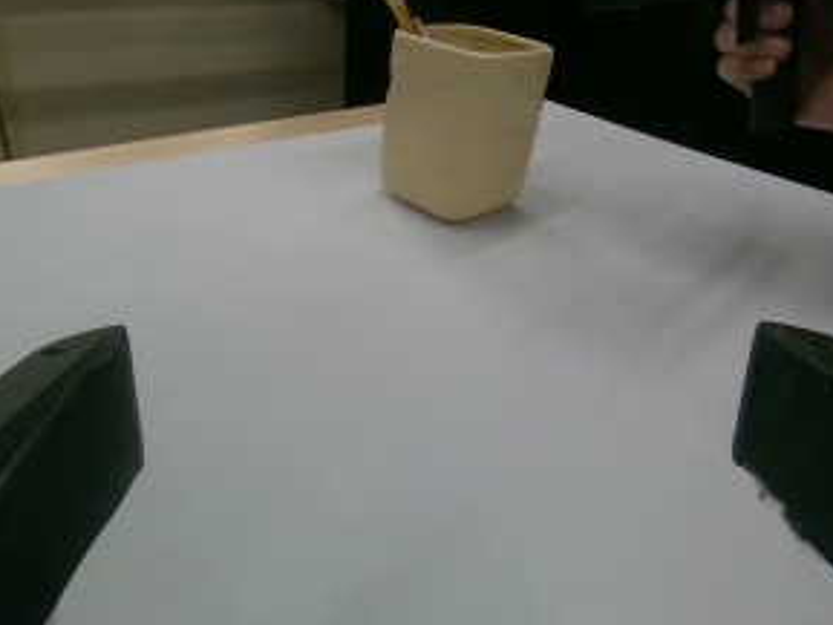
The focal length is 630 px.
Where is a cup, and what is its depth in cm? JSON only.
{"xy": [471, 73], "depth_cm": 36.0}
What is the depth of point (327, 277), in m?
0.346
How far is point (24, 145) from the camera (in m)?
1.419
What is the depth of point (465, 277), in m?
0.360
